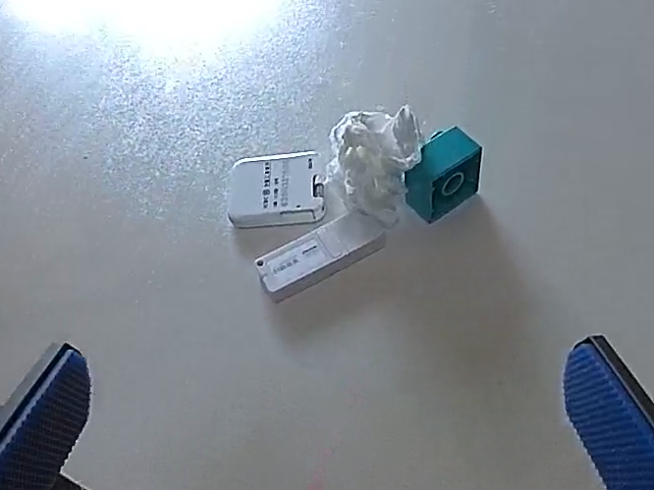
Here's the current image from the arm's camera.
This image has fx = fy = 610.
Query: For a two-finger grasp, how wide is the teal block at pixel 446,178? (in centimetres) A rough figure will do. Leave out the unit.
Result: 4
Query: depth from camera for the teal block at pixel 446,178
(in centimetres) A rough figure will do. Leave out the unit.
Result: 26
